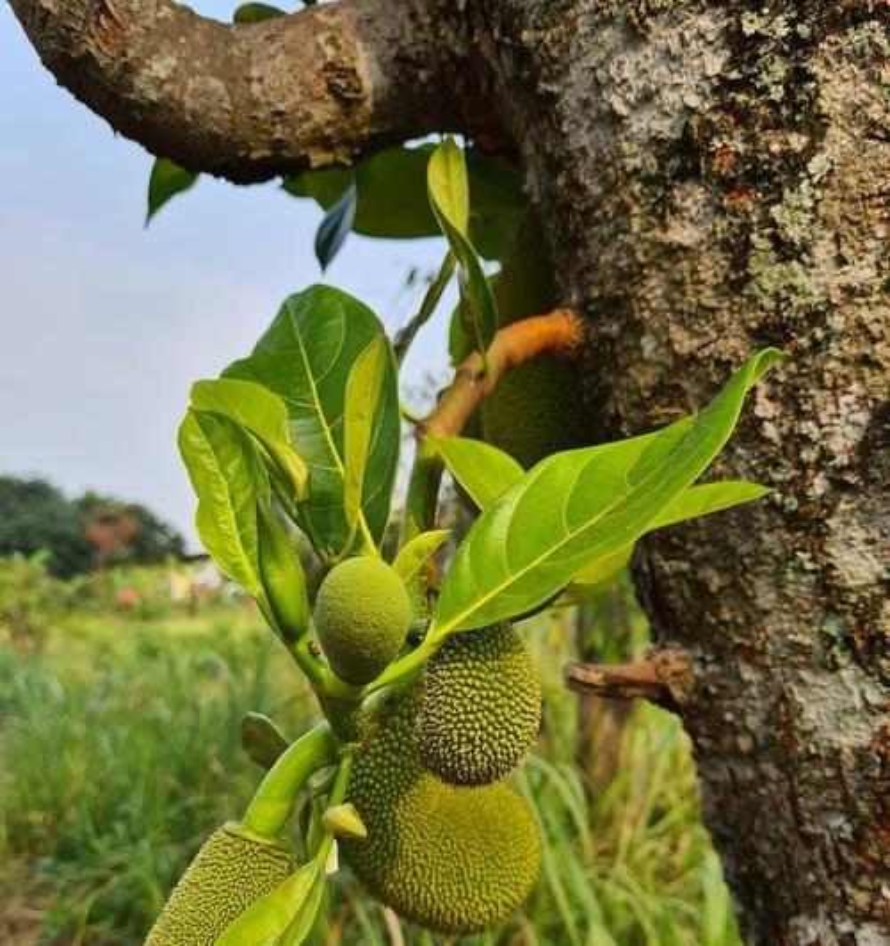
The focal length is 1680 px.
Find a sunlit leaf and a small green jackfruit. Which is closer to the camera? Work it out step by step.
Sunlit leaf: at (582, 513), depth ≈ 64.8 cm
Small green jackfruit: at (543, 379), depth ≈ 88.5 cm
Comparison: 64.8 < 88.5
Closer to the camera: sunlit leaf
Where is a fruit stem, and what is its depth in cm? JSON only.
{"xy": [472, 395], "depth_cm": 77.2}
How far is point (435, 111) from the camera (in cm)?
94.3
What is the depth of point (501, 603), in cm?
66.5
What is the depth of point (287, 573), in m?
0.669
